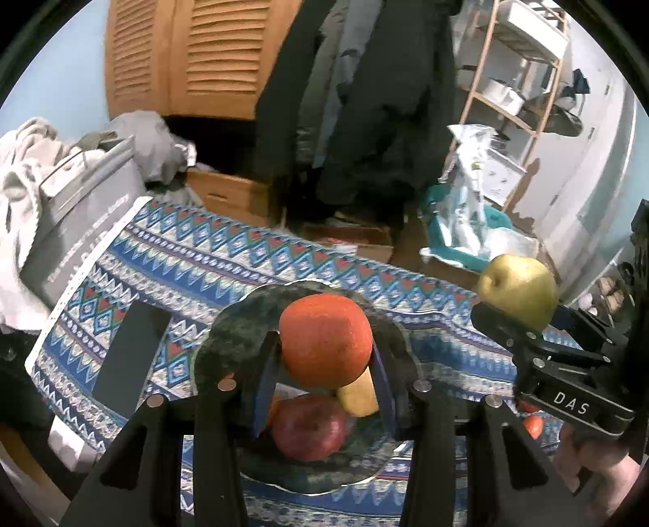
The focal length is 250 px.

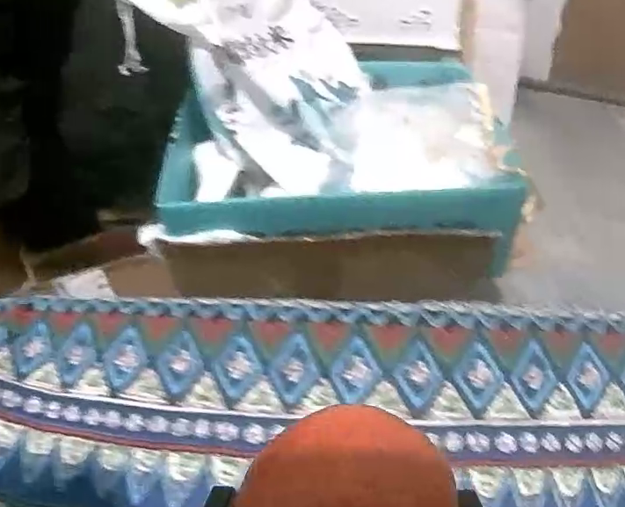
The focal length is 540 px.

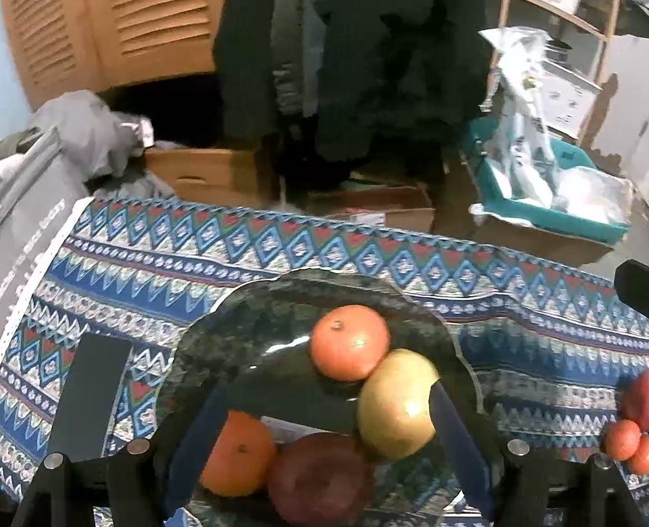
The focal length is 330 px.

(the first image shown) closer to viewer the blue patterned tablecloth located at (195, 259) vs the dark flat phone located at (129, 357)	The dark flat phone
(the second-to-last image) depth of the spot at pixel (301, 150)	55.1 cm
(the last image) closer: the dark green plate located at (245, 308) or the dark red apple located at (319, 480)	The dark red apple
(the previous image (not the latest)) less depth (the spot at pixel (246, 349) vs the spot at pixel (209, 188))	The spot at pixel (246, 349)
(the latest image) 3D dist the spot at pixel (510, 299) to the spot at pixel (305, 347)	20.7 cm
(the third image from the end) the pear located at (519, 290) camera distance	11.9 cm
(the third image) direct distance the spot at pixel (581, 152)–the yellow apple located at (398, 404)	79.4 cm
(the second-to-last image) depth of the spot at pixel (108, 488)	27.0 cm
